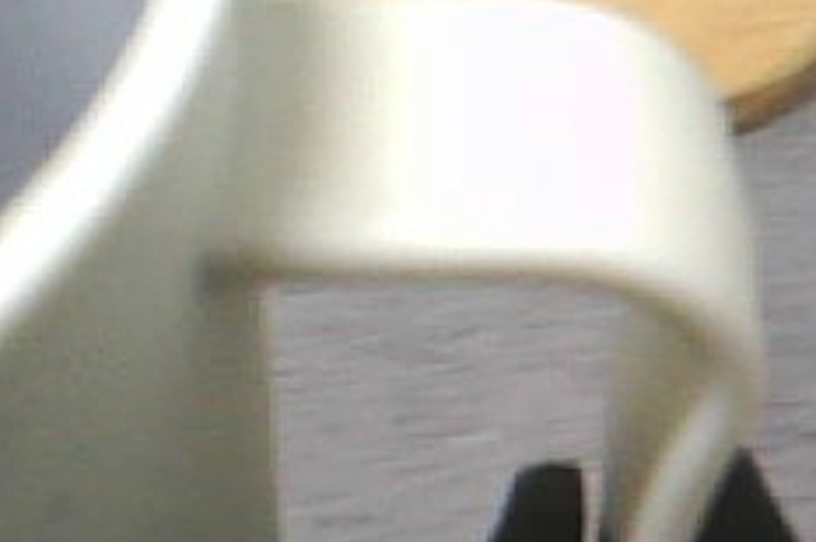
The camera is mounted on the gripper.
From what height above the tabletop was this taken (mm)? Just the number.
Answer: 202
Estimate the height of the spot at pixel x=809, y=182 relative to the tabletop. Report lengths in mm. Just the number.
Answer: 0
